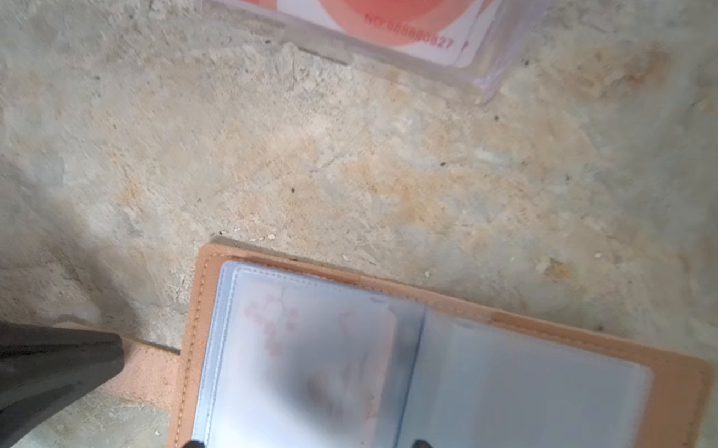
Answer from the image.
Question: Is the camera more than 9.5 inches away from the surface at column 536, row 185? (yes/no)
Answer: No

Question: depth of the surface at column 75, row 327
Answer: 5.2 inches

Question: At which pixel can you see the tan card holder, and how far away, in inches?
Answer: column 681, row 409, 4.9 inches

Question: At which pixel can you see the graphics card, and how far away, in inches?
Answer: Not visible

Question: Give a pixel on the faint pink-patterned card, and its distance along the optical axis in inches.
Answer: column 303, row 353, 4.9 inches

